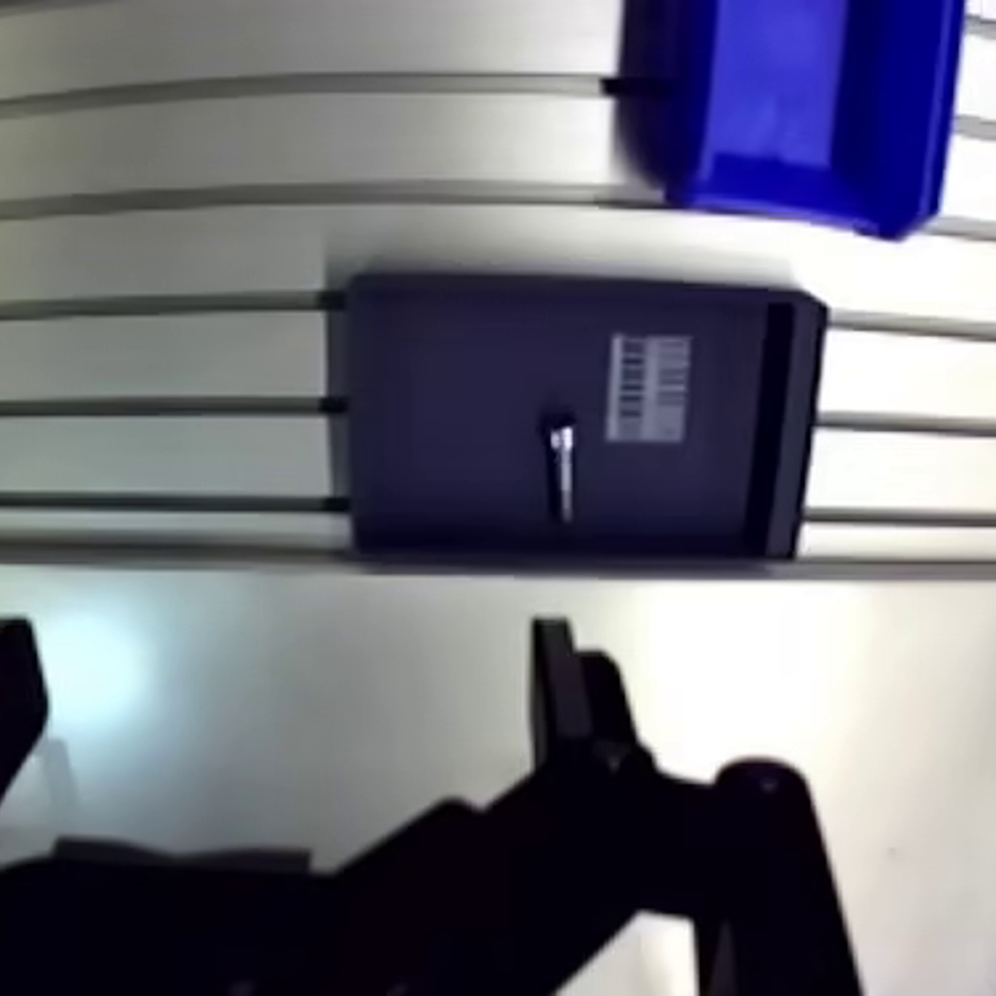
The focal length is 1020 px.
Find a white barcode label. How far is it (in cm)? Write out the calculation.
Location: (647, 358)
Edges: (647, 440), (651, 337)
Span in the image = √((651 - 647)² + (440 - 337)²) = 103 px
Real span ≈ 4.8 cm
Depth = focal length × real span / span in the image = 1020 × 4.8 / 103 = 47.5 cm
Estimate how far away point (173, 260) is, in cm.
44.4
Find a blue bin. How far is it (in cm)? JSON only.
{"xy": [809, 133], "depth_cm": 41.3}
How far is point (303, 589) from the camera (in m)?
0.493
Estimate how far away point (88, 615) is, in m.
0.501
